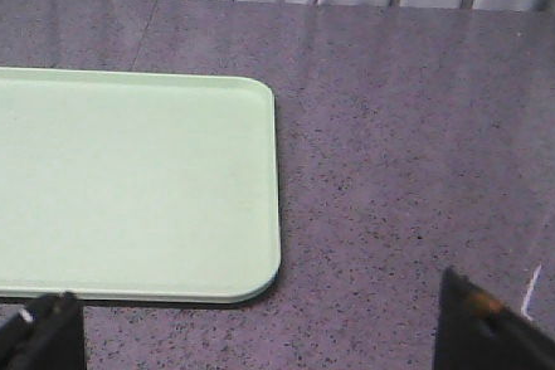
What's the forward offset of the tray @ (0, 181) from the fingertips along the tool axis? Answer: About 31.7 centimeters, forward only.
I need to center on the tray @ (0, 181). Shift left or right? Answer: The answer is left.
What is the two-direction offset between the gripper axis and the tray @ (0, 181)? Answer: It's 18.1 centimeters left and 9.9 centimeters down.
